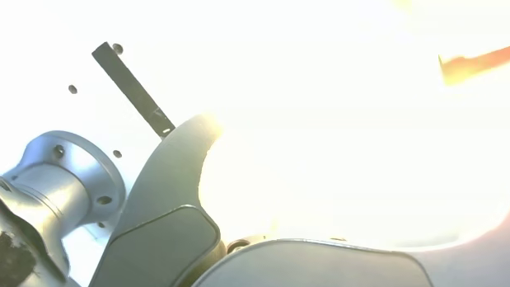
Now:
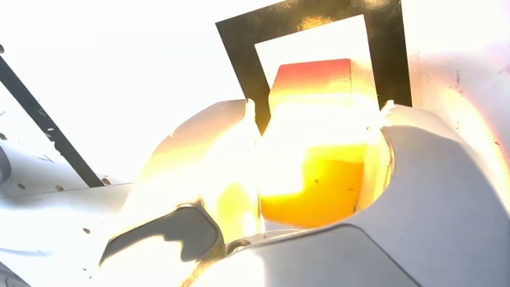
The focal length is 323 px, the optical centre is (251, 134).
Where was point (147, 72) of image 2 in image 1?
[270, 27]
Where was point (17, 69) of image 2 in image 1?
[135, 68]
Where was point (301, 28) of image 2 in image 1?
out of view
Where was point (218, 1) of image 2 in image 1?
out of view
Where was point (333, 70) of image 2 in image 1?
out of view
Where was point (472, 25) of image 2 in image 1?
out of view
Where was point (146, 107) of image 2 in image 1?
[270, 71]
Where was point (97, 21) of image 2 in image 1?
out of view
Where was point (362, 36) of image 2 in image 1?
out of view
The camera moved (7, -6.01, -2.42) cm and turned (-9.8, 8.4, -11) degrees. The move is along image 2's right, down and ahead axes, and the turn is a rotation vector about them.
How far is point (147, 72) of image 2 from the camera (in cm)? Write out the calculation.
Match in image 1: (270, 27)
Lens distortion: small
With the camera's turn undone = (270, 27) rotated by (9.8, -8.4, 11) degrees = (250, -37)
Shift in y = -37 - 72 = -109 px
Pixels from centre = -37 - 134 = -171 px
Depth = (focal length * move down - pixels from centre * move ahead) / shift = (323 * (-6.01) - (-171) * (-2.42)) / (-109) = (-1941.23 - 413.82) / (-109) = -2355.05 / (-109) = 21.6 cm
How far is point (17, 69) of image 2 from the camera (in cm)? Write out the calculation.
Match in image 1: (135, 68)
Lens distortion: small
With the camera's turn undone = (135, 68) rotated by (9.8, -8.4, 11) degrees = (92, -28)
Shift in y = -28 - 69 = -97 px
Pixels from centre = -28 - 134 = -162 px
Depth = (focal length * move down - pixels from centre * move ahead) / shift = (323 * (-6.01) - (-162) * (-2.42)) / (-97) = (-1941.23 - 392.04) / (-97) = -2333.27 / (-97) = 24.1 cm
